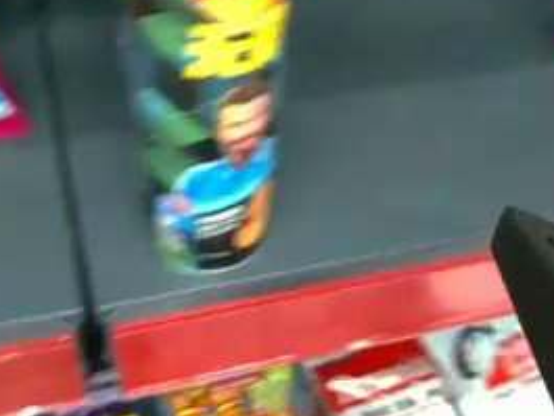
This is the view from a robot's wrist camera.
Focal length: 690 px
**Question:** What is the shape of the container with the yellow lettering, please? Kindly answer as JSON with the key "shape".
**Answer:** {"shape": "cylindrical"}

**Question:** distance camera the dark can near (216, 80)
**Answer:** Around 26.6 centimetres.

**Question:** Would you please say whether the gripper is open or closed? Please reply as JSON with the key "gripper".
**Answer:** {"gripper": "open"}

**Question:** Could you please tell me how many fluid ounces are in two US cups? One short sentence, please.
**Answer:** Two US cups contain 16 US fluid ounces.

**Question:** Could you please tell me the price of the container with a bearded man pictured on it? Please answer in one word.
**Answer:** Unknown

